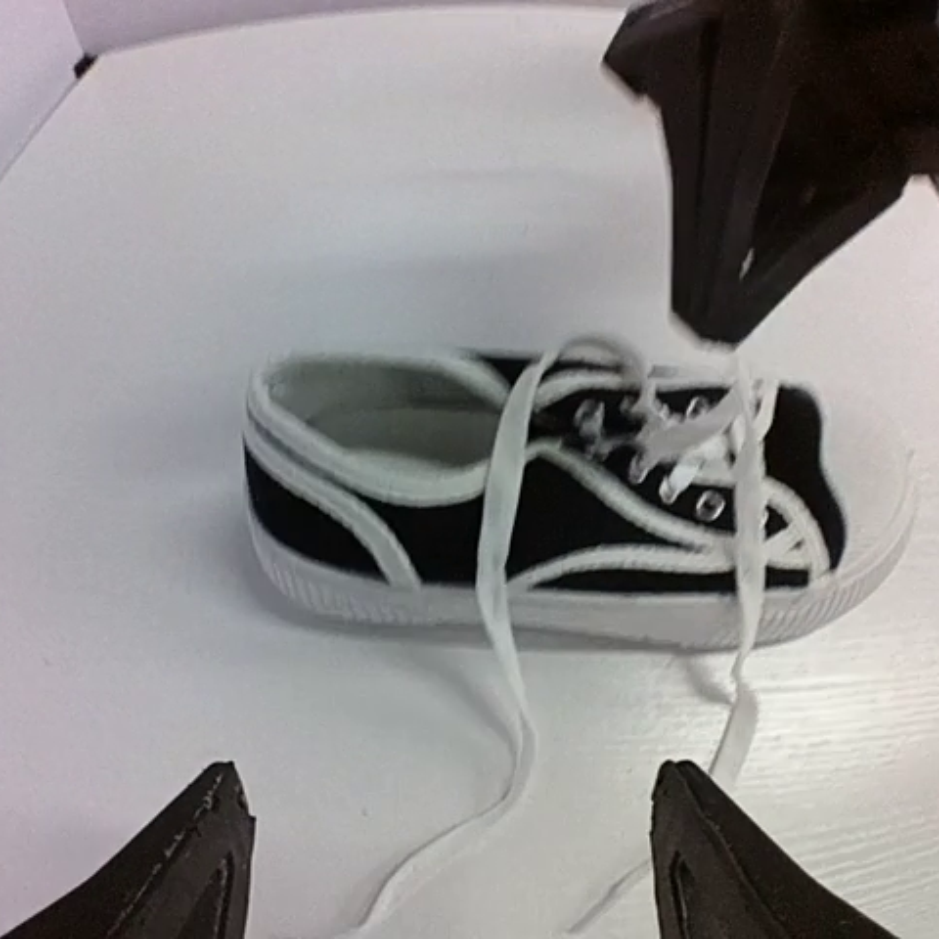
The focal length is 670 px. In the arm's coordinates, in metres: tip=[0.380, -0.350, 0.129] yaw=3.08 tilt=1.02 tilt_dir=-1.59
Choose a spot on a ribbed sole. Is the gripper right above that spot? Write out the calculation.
Ribbed sole: at (691, 621)
Where the gripper would land: (479, 824)
Gap right in the picture ~ 0.069 m
Gap up in the picture ~ 0.060 m
Picture right, in the arm's axes = (cos(yaw), sin(yaw)) = (cos(3.08), sin(3.08)) = (-0.998, 0.062)
Picture up, in the arm's axes = (-sin(yaw), cos(yaw)) = (-0.062, -0.998)
Move = gap right * picture right + gap up * picture up = 0.069 * (-0.998, 0.062) + 0.060 * (-0.062, -0.998) = (-0.073, -0.056) m
Target = tip + move = (0.380, -0.350) + (-0.073, -0.056) = (0.307, -0.406) m
Length of the move = sqrt((-0.073)**2 + (-0.056)**2) = 0.092 m
Lined up (within 0.02 m)? 0.092 >= 0.02, so no
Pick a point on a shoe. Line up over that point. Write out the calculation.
Shoe: at (351, 468)
Where the gripper would land: (479, 824)
Gap right in the picture ~ -0.031 m
Gap up in the picture ~ 0.087 m
Picture right, in the arm's axes = (cos(yaw), sin(yaw)) = (cos(3.08), sin(3.08)) = (-0.998, 0.062)
Picture up, in the arm's axes = (-sin(yaw), cos(yaw)) = (-0.062, -0.998)
Move = gap right * picture right + gap up * picture up = -0.031 * (-0.998, 0.062) + 0.087 * (-0.062, -0.998) = (0.026, -0.089) m
Target = tip + move = (0.380, -0.350) + (0.026, -0.089) = (0.406, -0.439) m
Length of the move = sqrt(0.026**2 + (-0.089)**2) = 0.093 m
Already lined up (within 0.02 m)? 0.093 >= 0.02, so no
